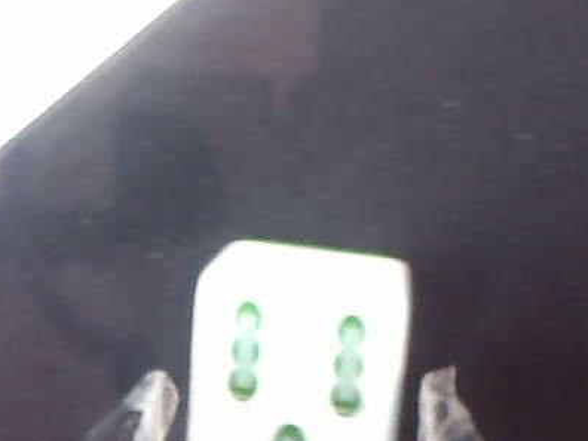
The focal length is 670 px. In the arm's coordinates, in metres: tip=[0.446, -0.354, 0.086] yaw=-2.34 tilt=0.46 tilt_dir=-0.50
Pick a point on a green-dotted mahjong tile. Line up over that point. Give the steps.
Green-dotted mahjong tile: pixel (300, 354)
Where the gripper would land: (306, 374)
Error right in the image ~ -0.001 m
Error up in the image ~ 0.004 m
Image right, in the arm's axes = (cos(yaw), sin(yaw)) = (cos(-2.34), sin(-2.34)) = (-0.696, -0.718)
Image up, in the arm's axes = (-sin(yaw), cos(yaw)) = (0.718, -0.696)
Move = error right * image right + error up * image up = -0.001 * (-0.696, -0.718) + 0.004 * (0.718, -0.696) = (0.004, -0.002) m
New position = tip + move = (0.446, -0.354) + (0.004, -0.002) = (0.450, -0.356) m
Length of the move = sqrt(0.004**2 + (-0.002)**2) = 0.004 m
Already lined up (within 0.02 m)? 0.004 < 0.02, so yes
